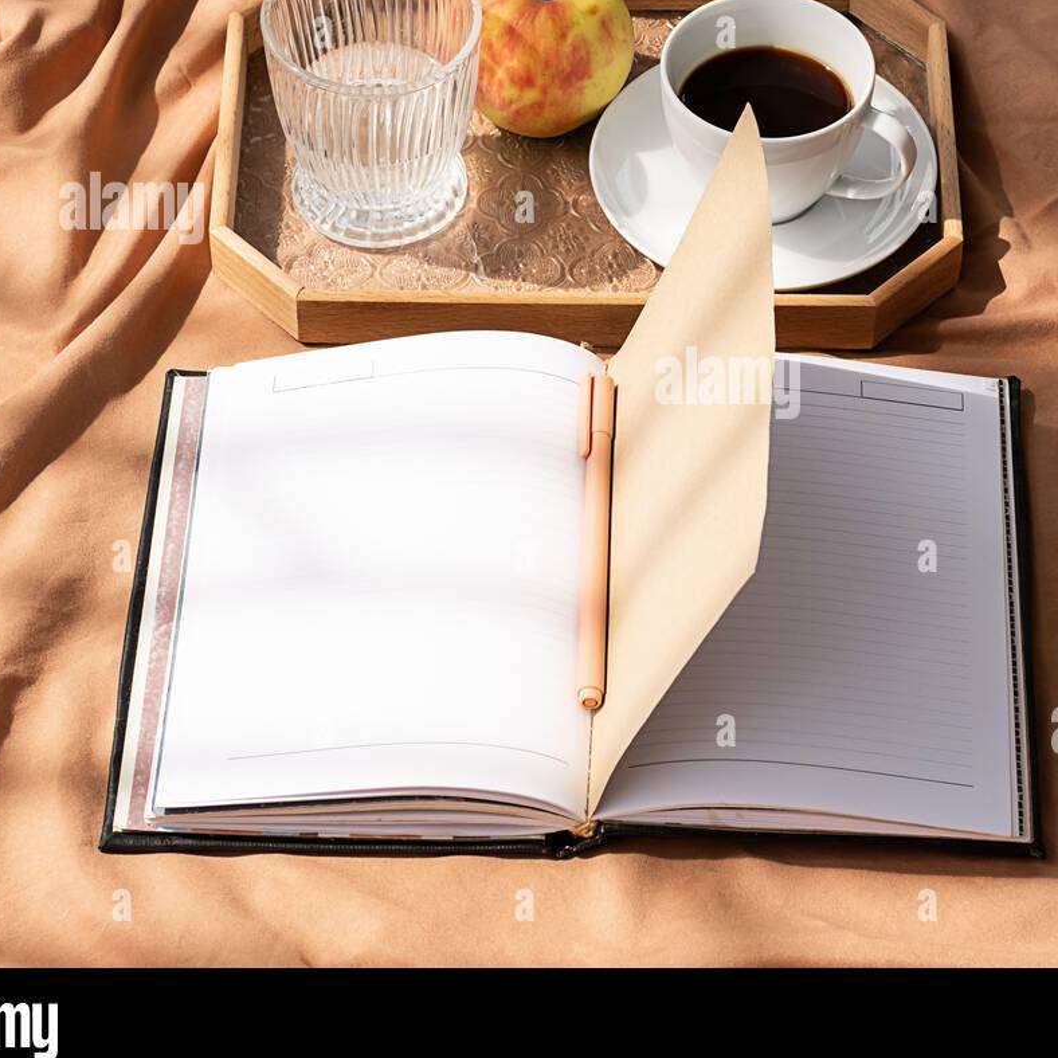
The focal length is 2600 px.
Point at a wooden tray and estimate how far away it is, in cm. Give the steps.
Pixel: (568, 216)
Edges: (211, 249), (955, 142)
Size in the image = sqrt((955 - 211)^2 + (249 - 142)^2) = 752 px
Actual size ≈ 28.1 cm
Distance from the camera = focal length * actual size / size in the image = 2600 * 28.1 / 752 = 97.2 cm
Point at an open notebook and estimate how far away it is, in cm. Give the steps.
Pixel: (471, 592)
Edges: (129, 620), (1023, 564)
Size in the image = sqrt((1023 - 129)^2 + (620 - 564)^2) = 896 px
Actual size ≈ 29.5 cm
Distance from the camera = focal length * actual size / size in the image = 2600 * 29.5 / 896 = 85.6 cm
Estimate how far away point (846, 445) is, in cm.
91.5
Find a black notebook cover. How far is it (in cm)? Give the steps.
Pixel: (559, 838)
Edges: (112, 740), (1034, 713)
Size in the image = sqrt((1034 - 112)^2 + (740 - 713)^2) = 922 px
Actual size ≈ 29.8 cm
Distance from the camera = focal length * actual size / size in the image = 2600 * 29.8 / 922 = 84.0 cm
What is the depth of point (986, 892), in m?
0.852
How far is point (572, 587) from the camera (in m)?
0.858
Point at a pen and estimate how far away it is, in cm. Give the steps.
Pixel: (594, 537)
Edges: (590, 709), (600, 373)
Size in the image = sqrt((600 - 590)^2 + (709 - 373)^2) = 336 px
Actual size ≈ 11.2 cm
Distance from the camera = focal length * actual size / size in the image = 2600 * 11.2 / 336 = 86.7 cm
